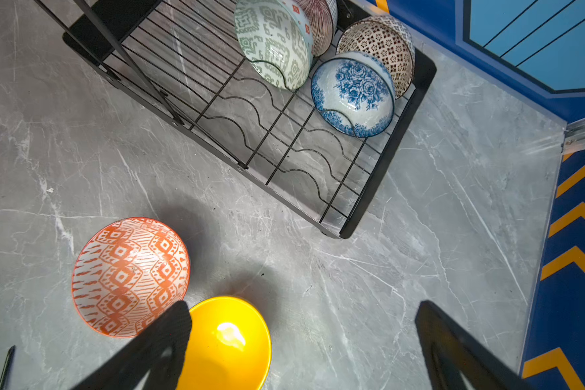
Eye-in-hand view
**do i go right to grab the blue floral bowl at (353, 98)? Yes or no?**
Yes.

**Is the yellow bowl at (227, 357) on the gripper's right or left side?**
left

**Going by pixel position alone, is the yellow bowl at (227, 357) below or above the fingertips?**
Below.

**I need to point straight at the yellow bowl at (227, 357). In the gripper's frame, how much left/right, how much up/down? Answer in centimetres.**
left 9.6, down 21.6

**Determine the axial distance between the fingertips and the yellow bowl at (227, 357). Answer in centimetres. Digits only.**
9.6

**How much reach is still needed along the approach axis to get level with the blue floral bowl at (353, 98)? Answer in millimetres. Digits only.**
299

